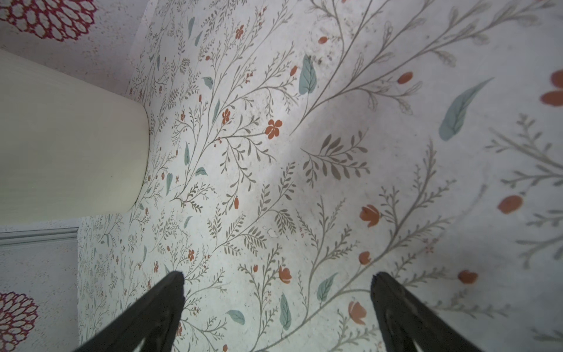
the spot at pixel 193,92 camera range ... 279mm.
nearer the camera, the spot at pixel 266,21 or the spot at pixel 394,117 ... The spot at pixel 394,117.
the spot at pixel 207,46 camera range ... 265mm.
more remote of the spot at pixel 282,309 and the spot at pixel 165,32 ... The spot at pixel 165,32.
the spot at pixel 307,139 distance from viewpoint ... 156mm.
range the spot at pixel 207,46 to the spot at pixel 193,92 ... 61mm.
